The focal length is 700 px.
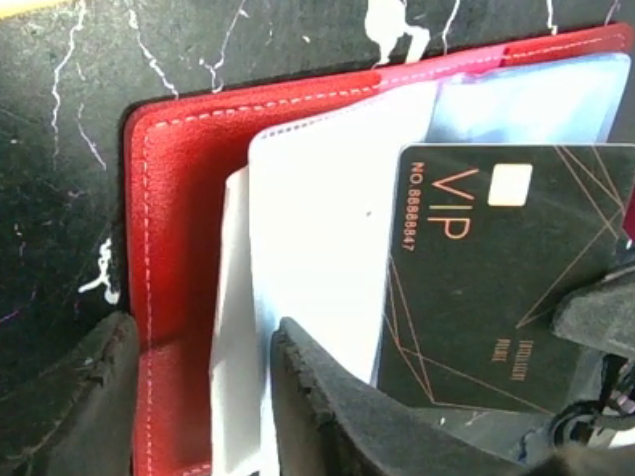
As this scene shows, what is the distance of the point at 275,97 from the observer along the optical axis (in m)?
0.139

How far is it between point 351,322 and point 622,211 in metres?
0.070

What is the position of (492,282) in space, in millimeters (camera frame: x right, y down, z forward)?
(44, 11, 186)

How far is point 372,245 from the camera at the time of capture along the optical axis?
0.175 metres

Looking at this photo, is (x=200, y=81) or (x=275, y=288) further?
(x=275, y=288)

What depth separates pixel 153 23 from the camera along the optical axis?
0.381 ft

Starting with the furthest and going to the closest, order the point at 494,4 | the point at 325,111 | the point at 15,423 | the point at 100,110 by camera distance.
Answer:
the point at 494,4 > the point at 325,111 > the point at 100,110 > the point at 15,423

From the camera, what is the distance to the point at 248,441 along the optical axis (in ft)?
0.593

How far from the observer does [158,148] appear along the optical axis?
0.418ft

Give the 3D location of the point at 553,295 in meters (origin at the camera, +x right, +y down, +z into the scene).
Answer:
(0.059, 0.015, 0.188)

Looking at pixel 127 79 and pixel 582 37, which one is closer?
pixel 127 79

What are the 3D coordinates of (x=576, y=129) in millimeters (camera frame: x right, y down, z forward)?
(71, -30, 207)

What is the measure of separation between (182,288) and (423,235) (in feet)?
0.210

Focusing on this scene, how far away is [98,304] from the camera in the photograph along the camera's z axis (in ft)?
0.451

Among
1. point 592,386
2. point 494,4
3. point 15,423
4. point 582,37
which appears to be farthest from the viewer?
point 592,386

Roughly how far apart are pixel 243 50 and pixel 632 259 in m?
0.114

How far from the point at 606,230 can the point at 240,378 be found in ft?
0.314

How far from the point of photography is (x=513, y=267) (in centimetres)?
18.4

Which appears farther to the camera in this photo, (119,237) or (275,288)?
(275,288)

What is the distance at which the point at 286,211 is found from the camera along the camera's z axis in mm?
150

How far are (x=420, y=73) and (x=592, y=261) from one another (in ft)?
0.215

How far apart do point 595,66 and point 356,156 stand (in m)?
0.080

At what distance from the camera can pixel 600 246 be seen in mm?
182
